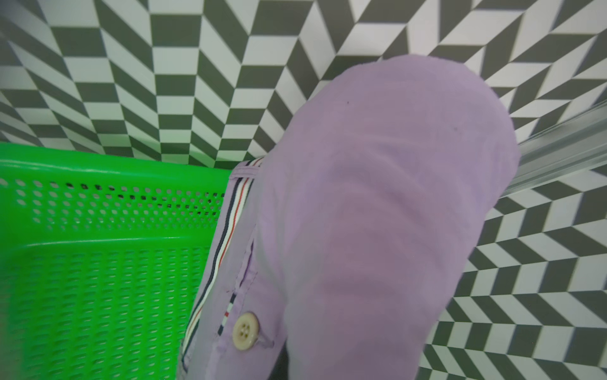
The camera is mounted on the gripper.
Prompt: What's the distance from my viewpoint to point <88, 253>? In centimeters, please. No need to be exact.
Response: 22

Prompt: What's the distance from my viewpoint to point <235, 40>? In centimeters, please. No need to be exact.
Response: 14

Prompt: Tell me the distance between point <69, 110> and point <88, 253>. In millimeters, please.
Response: 130

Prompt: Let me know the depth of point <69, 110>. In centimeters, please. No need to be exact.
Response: 18

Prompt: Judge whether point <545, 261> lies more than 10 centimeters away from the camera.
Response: Yep

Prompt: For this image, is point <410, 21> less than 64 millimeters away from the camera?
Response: Nope

